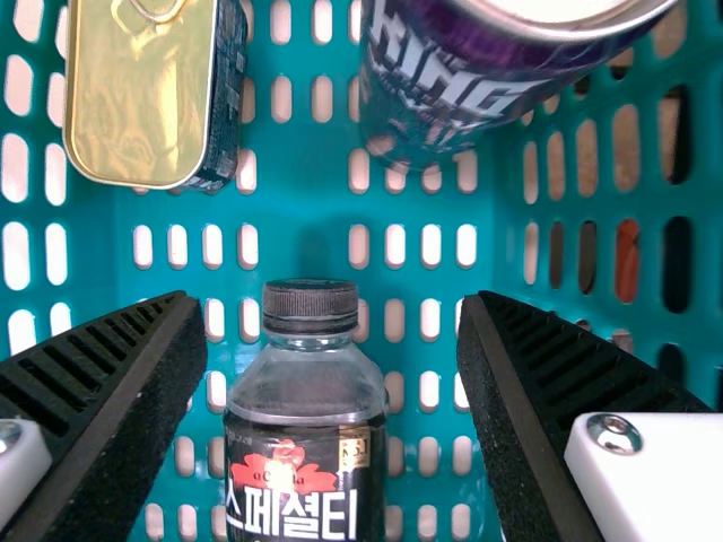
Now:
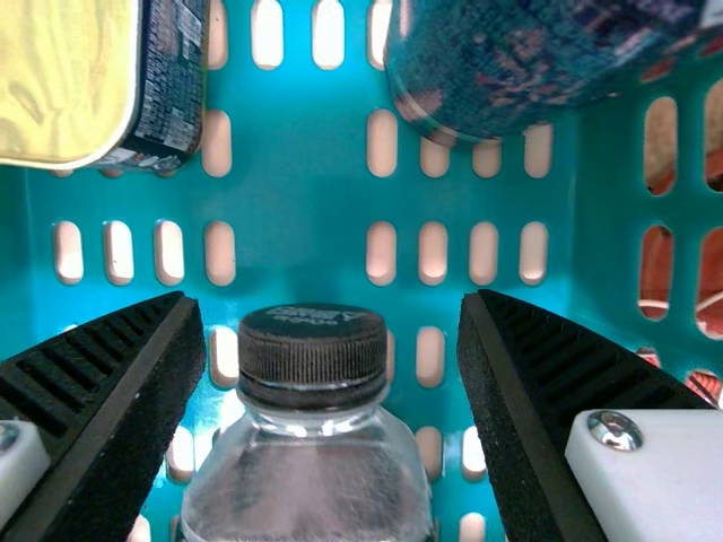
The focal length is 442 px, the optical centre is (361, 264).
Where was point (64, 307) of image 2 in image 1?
[138, 285]
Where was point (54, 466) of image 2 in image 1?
on the gripper
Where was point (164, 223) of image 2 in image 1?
[209, 226]
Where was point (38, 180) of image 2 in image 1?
[125, 196]
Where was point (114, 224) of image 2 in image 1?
[174, 227]
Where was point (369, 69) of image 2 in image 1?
[349, 122]
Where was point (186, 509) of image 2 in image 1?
[231, 395]
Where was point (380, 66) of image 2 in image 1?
[356, 119]
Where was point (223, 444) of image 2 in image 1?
[252, 362]
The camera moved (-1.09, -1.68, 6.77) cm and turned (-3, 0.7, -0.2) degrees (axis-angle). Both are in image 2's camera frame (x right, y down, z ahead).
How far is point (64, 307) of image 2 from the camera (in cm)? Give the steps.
Same point in image 1: (138, 285)
Lens distortion: small
With the camera's turn undone = (138, 285) rotated by (3, -0.7, 0.2) degrees = (131, 261)
Disparity in x = 131 - 64 = 67 px
Pixels from centre = 131 - 361 = -230 px
Depth = (focal length · move right - pixels from centre · move ahead) / disparity = (442 · (-1.09) - (-230) · 6.77) / 67 = (-481.78 - (-1557.1)) / 67 = 1075.32 / 67 = 16.0 cm
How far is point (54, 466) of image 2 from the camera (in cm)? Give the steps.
Same point in image 1: it moves with the camera, so can't triangulate
Estimated depth ≈ 6.5 cm
